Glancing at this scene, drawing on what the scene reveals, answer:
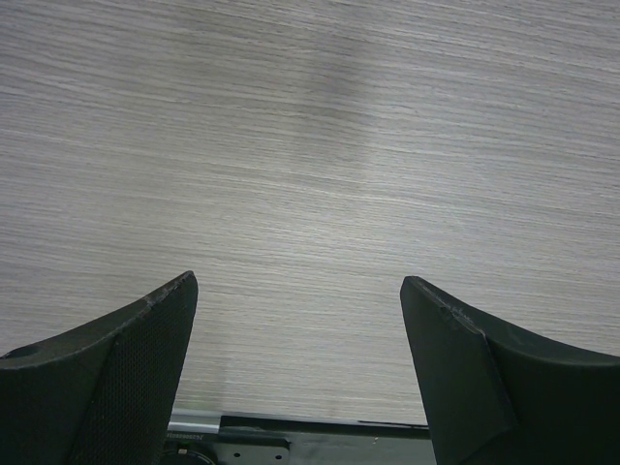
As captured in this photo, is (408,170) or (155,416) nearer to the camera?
(155,416)

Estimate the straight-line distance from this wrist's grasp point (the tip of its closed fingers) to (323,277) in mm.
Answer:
146

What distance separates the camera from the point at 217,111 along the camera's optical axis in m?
0.24

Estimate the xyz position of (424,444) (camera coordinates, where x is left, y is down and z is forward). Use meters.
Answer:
(-0.116, 0.213, 0.384)

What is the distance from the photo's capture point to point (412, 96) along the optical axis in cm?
24.1

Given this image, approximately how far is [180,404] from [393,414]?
200 mm

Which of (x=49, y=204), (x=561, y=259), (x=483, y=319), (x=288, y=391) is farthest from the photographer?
(x=288, y=391)

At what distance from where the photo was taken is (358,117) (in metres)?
0.24

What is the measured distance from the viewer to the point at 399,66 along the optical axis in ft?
0.76

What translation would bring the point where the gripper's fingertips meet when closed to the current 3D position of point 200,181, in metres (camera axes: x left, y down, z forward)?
(0.072, -0.054, 0.107)

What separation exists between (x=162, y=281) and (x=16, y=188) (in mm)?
113

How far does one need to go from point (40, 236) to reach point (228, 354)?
16.7 cm

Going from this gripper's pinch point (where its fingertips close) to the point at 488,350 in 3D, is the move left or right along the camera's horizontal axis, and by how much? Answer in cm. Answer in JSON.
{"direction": "right", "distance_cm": 4.2}

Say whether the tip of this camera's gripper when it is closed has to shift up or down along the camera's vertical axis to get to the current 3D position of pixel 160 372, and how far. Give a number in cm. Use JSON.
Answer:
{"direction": "down", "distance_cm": 2.1}

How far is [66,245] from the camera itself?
271 millimetres

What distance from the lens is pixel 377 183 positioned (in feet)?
0.87

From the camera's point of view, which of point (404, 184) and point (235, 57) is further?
point (404, 184)

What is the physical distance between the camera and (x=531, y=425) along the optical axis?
2.63 inches

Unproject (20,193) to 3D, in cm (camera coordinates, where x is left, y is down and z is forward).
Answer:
(19.6, -2.8, 25.4)

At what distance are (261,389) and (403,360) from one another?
0.425 ft

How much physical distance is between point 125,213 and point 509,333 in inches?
9.92

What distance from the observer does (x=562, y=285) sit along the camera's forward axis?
1.014 ft

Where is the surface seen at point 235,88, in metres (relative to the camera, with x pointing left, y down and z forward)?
(0.046, -0.090, 0.233)

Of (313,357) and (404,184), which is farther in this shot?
(313,357)

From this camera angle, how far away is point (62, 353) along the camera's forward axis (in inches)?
2.84

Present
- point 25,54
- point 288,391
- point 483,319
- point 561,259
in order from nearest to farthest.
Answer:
point 483,319
point 25,54
point 561,259
point 288,391

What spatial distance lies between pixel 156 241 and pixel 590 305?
0.36m
